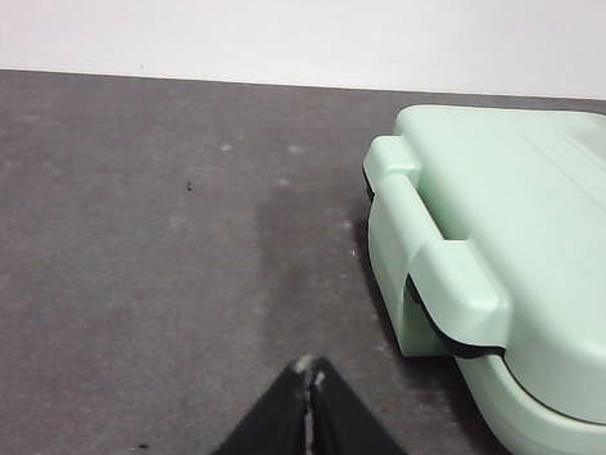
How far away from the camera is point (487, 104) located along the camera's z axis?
0.697 m

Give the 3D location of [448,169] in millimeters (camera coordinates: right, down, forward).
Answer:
(79, -32, 315)

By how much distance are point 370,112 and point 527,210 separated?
38.1cm

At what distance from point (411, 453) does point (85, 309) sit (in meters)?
0.186

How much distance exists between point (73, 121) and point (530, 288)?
458 millimetres

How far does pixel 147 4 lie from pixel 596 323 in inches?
23.12

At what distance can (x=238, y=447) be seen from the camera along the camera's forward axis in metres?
0.085

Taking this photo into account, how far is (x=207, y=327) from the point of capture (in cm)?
31.5

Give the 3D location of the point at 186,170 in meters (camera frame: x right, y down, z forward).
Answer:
(-0.095, -0.047, 0.479)

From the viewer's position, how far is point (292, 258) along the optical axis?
38.0 centimetres

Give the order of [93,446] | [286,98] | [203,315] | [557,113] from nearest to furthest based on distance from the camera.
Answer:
[93,446] → [203,315] → [557,113] → [286,98]

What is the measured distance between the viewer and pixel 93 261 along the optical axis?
358 millimetres

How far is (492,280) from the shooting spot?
0.768 feet

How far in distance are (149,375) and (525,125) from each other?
0.905 feet

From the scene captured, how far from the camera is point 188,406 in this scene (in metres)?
0.267

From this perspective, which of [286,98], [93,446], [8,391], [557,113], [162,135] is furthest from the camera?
[286,98]

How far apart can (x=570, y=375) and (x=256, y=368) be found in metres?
0.149

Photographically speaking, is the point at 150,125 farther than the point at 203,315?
Yes

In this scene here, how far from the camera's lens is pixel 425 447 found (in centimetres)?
25.8

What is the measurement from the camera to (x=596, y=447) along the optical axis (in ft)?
0.677

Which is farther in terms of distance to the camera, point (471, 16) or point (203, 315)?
point (471, 16)

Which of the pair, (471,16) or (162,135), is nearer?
(162,135)

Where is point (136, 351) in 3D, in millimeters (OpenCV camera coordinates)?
(-84, 63, 294)
